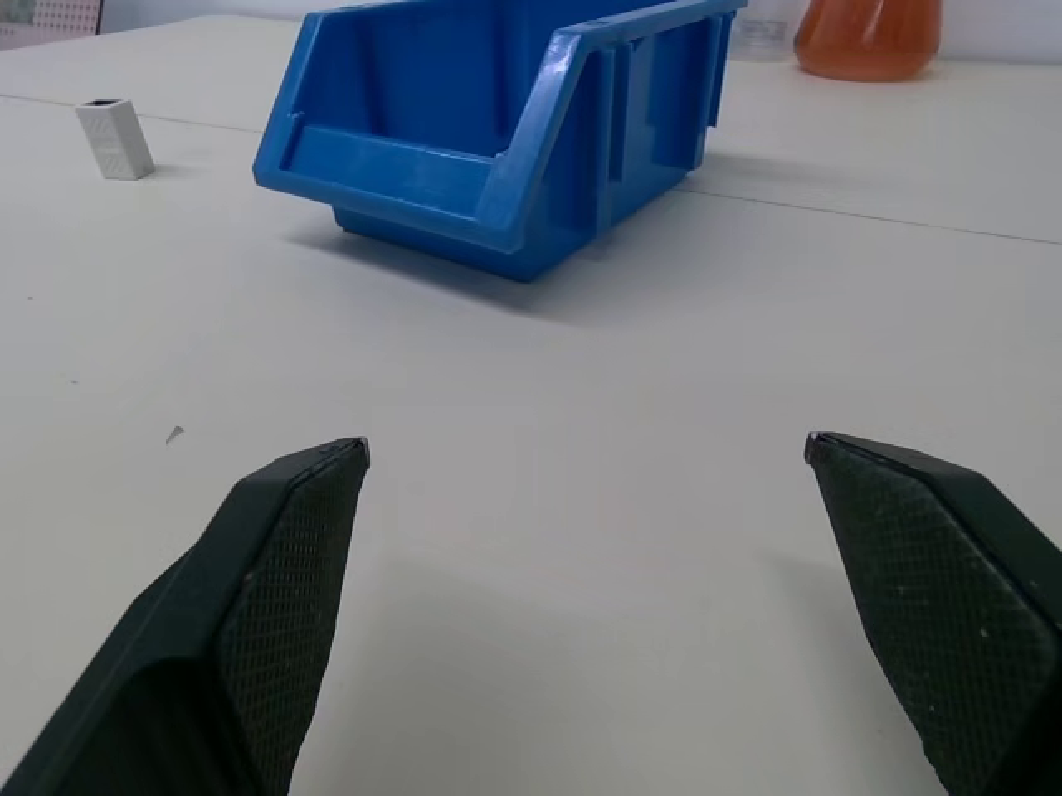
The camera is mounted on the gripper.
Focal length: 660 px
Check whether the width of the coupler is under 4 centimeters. Yes
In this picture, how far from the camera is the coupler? 31.7 centimeters
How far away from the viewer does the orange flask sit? 46.4 centimeters
